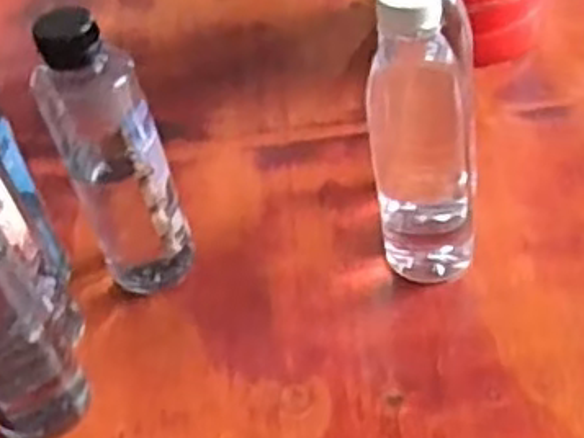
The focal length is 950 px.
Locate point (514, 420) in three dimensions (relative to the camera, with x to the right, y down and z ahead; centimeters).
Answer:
(11.8, 10.7, 49.2)

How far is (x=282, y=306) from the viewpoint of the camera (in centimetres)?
58.1

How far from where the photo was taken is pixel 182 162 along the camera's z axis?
698mm

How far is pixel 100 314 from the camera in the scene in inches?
23.93

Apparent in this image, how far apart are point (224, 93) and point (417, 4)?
305 millimetres

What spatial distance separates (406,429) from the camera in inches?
19.67

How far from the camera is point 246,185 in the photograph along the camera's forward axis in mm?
673

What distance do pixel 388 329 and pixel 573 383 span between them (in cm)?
11.2

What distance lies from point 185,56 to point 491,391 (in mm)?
411

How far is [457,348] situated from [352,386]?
64 millimetres

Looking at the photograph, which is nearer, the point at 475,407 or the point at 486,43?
the point at 475,407

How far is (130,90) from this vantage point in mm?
534

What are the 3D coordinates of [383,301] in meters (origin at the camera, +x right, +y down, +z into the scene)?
(0.055, 0.050, 0.571)

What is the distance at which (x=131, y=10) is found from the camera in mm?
867

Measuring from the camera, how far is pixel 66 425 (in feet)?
1.779

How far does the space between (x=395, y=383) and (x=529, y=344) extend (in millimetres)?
81

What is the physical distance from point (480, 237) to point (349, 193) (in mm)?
102

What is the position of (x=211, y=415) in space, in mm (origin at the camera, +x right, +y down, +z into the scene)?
(-44, 110, 533)

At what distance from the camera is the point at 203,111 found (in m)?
0.741
